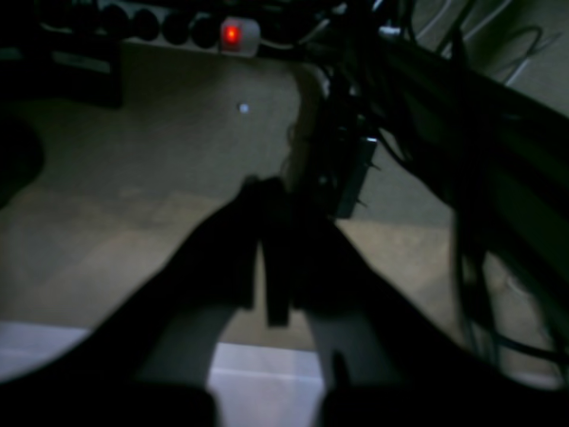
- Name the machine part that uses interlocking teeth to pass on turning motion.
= a gear
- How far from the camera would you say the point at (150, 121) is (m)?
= 0.591
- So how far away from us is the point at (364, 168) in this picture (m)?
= 0.624
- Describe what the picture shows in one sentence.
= A dim view of a dull, flat surface with dark gripper-like shapes at the bottom, loose cables on the right and a small glowing red light near the top.
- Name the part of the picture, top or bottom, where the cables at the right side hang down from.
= the top
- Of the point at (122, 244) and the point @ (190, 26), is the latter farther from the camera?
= no
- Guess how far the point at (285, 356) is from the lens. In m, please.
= 1.104
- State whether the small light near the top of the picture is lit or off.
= The small light is lit.
